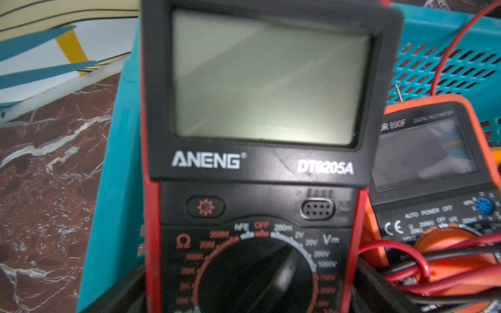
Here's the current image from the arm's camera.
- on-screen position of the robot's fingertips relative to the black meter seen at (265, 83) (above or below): below
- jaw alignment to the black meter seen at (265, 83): right by 0cm, up by 8cm
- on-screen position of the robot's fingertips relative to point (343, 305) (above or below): above
